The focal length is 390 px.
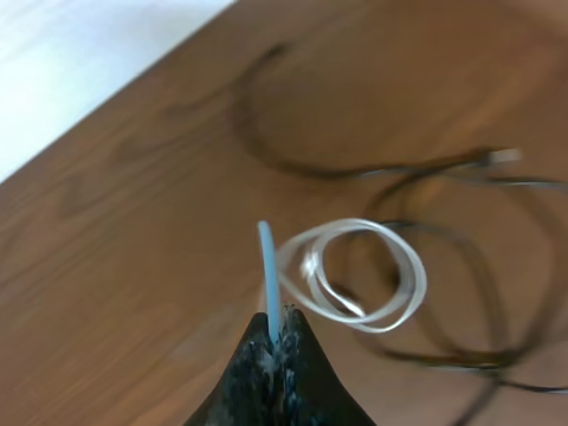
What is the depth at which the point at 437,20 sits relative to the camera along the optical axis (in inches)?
18.01

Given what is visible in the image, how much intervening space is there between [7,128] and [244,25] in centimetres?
30.4

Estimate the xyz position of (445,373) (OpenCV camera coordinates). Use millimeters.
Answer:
(146, 145, 353)

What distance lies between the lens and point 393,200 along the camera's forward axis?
15.84 inches

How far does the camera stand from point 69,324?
1.307 feet

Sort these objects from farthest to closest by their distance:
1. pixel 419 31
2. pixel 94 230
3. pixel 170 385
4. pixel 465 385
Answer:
pixel 419 31
pixel 94 230
pixel 170 385
pixel 465 385

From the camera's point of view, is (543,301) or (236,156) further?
(236,156)

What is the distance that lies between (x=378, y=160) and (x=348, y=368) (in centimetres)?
21.3

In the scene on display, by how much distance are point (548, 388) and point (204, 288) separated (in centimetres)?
32.6

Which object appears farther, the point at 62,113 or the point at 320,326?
the point at 62,113

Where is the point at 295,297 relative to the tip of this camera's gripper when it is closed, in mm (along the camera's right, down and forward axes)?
(15, 50, 290)

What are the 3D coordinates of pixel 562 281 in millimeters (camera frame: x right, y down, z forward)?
(258, 63, 365)

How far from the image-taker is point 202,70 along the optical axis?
47.1 cm

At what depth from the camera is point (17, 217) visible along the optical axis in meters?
0.440

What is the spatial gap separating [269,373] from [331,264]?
32.9 cm

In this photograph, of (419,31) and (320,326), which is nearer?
(320,326)

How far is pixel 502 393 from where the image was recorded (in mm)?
344

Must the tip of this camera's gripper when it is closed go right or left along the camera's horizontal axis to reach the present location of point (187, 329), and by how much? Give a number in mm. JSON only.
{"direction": "left", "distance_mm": 94}

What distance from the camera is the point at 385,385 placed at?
1.163 feet

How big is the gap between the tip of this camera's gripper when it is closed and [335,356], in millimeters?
294

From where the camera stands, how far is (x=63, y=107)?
1.438 ft

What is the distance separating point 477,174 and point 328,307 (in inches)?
8.06

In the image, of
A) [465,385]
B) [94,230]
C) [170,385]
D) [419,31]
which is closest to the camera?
[465,385]

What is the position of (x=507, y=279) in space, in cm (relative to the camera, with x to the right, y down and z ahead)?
(21.0, 6.3, 37.0)

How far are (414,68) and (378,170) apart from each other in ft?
0.440

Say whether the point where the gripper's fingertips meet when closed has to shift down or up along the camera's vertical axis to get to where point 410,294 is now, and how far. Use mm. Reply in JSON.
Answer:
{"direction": "down", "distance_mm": 44}

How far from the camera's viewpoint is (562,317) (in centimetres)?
35.6
